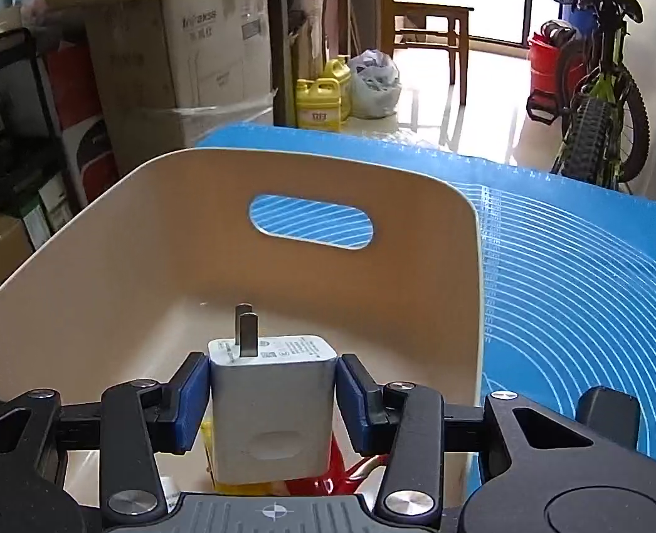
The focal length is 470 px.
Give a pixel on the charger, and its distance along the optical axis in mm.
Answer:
(274,409), 121 mm

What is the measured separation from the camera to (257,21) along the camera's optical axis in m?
1.047

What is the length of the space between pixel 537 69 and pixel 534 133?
40.3cm

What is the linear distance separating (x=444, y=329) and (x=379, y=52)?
5.749 ft

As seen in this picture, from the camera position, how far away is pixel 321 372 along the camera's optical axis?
122 millimetres

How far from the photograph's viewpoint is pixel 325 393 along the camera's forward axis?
12.4 cm

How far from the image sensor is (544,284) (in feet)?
1.190

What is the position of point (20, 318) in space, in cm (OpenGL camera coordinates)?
(-14.8, -2.6, -19.1)

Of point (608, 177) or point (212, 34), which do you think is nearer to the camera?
point (608, 177)

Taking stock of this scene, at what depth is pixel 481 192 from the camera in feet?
1.538

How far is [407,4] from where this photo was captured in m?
1.694

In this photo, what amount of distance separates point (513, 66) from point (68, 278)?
288.6 centimetres

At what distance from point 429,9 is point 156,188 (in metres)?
1.812

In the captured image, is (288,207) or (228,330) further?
(288,207)

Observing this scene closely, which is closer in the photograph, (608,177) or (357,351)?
(357,351)

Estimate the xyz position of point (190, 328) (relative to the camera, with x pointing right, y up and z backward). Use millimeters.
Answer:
(-96, -44, -319)

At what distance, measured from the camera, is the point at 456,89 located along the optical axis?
2.079m

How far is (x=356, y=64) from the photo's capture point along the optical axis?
1753mm
